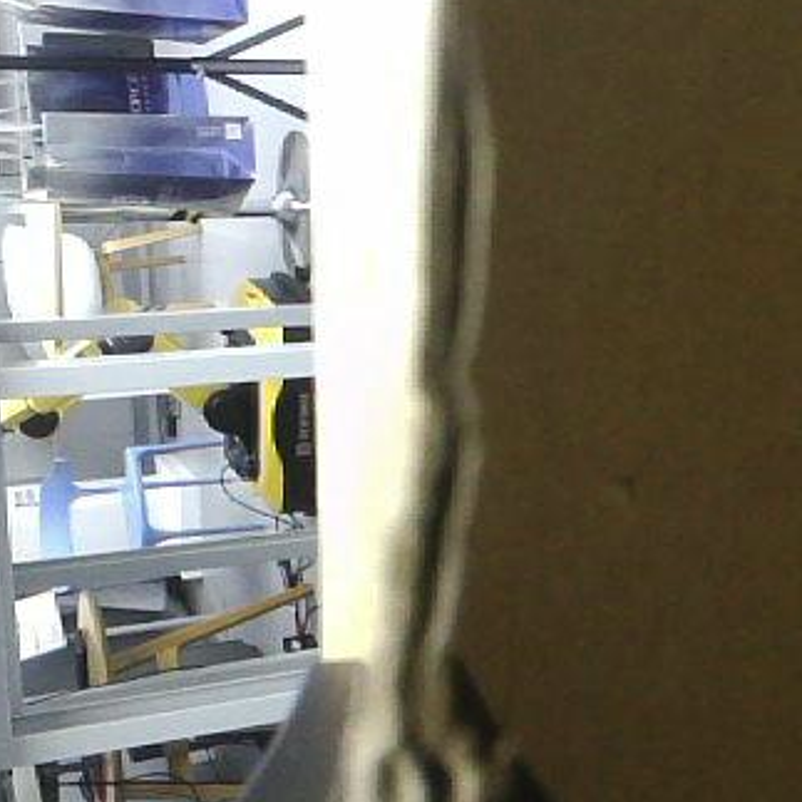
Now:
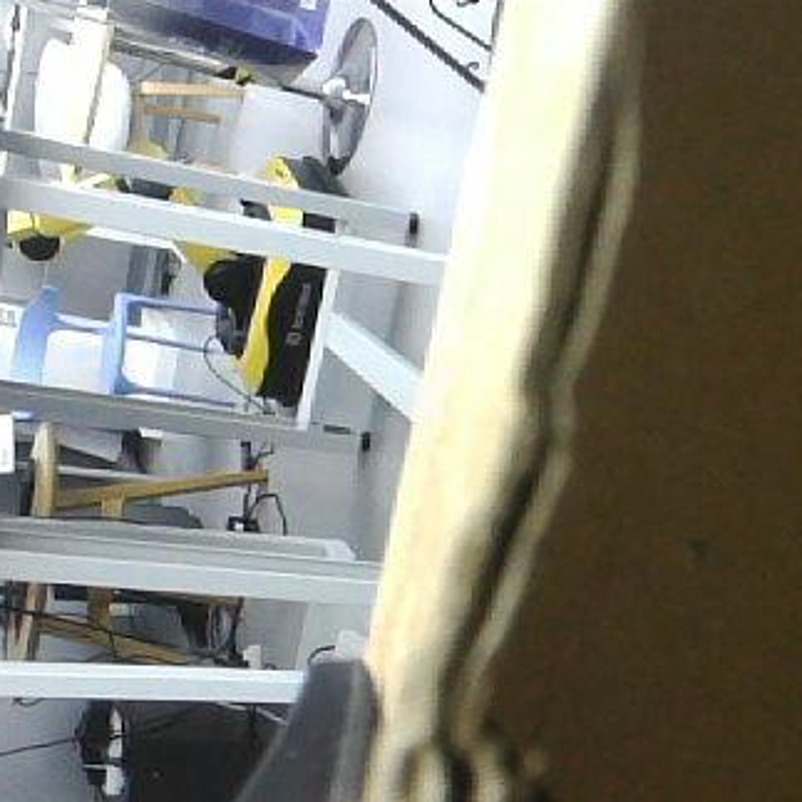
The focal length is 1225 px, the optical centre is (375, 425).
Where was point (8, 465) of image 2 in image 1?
[60, 640]
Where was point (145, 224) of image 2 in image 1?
[134, 380]
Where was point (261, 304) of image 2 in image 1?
[265, 424]
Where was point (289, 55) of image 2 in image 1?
[228, 186]
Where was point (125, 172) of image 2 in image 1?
[105, 333]
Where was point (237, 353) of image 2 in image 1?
[253, 477]
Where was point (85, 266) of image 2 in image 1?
[90, 430]
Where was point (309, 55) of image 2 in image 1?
[246, 181]
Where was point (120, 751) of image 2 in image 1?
out of view
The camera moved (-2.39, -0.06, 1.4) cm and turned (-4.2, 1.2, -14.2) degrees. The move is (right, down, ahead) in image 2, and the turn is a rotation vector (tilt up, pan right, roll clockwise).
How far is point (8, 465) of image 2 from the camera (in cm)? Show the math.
In image 1: (60, 640)
Lens distortion: small
Without the rotation = (60, 640) rotated by (4.2, -1.2, 14.2) degrees = (3, 464)
Disparity in x = 3 - 8 = -5 px, too small to triangulate
Depth by eye ≈ 341.0 cm
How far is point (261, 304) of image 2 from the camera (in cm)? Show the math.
In image 1: (265, 424)
Lens distortion: small
Without the rotation = (265, 424) rotated by (4.2, -1.2, 14.2) degrees = (254, 305)
Disparity in x = 254 - 261 = -7 px, too small to triangulate
Depth by eye ≈ 334.7 cm
